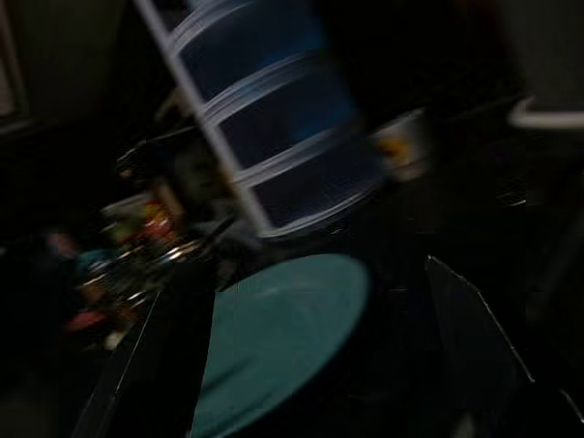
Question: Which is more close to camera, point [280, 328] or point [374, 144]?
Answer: point [280, 328]

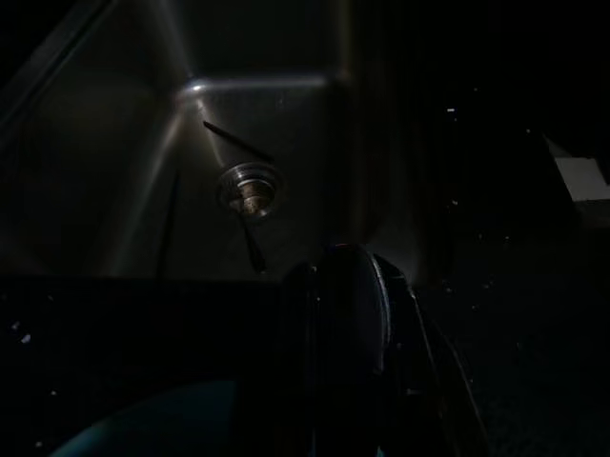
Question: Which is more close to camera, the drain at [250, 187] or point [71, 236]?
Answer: point [71, 236]

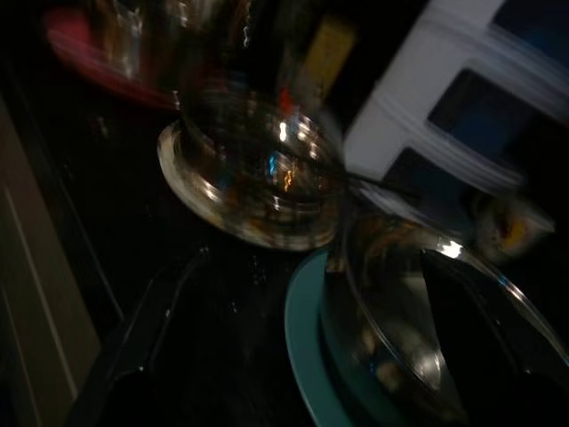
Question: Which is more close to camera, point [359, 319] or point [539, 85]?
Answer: point [359, 319]

